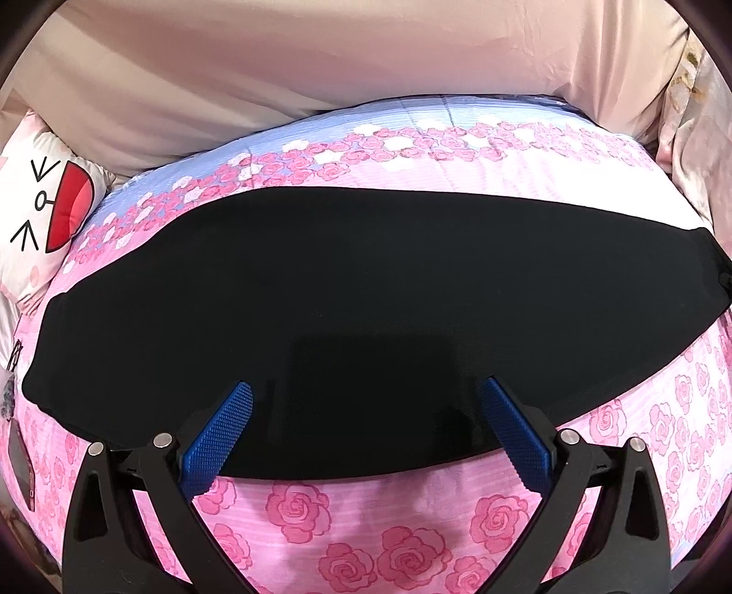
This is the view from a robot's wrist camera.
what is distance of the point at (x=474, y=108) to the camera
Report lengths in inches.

14.2

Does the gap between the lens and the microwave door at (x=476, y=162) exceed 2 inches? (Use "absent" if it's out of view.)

absent

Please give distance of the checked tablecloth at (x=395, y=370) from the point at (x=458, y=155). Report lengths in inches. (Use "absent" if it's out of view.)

absent

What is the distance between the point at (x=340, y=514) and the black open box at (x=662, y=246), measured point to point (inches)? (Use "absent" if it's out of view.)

absent

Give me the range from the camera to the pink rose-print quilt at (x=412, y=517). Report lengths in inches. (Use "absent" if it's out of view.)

4.3

